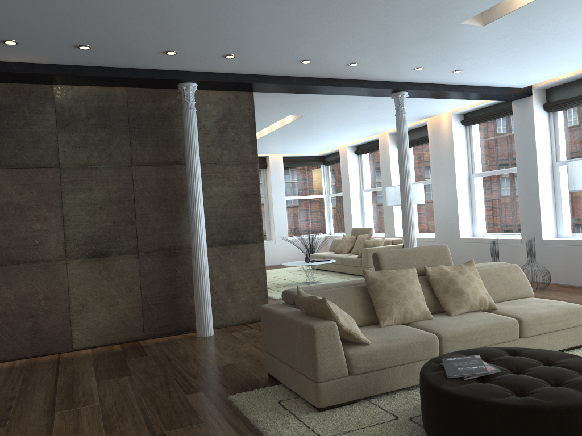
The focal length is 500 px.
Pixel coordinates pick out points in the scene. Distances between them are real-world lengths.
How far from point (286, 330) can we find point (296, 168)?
435 inches

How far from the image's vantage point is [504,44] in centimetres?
546

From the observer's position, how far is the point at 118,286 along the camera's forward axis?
5.67m

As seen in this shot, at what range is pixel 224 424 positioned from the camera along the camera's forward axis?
3.21 m

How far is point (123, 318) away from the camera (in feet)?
18.6

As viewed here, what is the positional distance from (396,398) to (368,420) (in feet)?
1.34

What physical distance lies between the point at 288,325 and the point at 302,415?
2.05ft

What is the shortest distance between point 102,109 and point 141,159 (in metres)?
0.69

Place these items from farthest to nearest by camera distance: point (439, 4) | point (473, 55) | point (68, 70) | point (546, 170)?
point (546, 170), point (473, 55), point (68, 70), point (439, 4)

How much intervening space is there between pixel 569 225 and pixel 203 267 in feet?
18.4

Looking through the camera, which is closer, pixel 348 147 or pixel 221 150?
pixel 221 150

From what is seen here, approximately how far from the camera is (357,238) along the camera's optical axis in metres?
10.9

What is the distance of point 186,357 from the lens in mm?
4886

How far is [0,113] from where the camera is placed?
5248 millimetres

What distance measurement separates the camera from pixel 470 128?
9.44 meters

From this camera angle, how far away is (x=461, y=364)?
289 cm

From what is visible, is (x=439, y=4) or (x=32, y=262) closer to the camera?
(x=439, y=4)

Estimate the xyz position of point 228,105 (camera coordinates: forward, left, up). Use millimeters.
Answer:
(6234, 777, 1388)

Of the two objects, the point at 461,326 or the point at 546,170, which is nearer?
the point at 461,326

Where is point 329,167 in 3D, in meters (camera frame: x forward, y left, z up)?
(14.65, -1.12, 1.46)

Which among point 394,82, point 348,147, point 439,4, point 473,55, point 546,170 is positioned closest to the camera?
point 439,4

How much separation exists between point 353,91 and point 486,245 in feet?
13.1

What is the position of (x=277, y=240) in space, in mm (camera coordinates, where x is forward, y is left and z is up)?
(13746, 380, -628)
